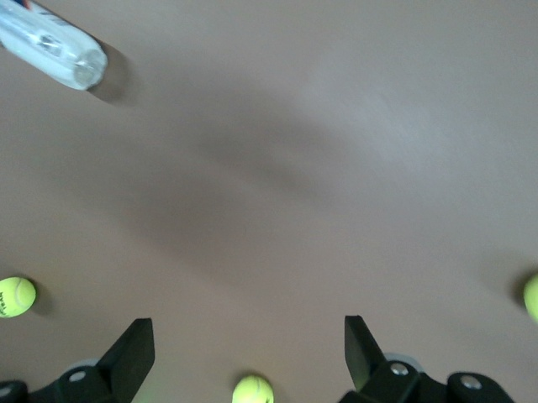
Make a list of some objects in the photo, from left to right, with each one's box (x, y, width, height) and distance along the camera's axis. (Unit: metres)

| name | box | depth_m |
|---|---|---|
| yellow-green tennis ball | [0, 277, 36, 41] | 0.567 |
| clear plastic bottle | [0, 0, 108, 90] | 0.423 |

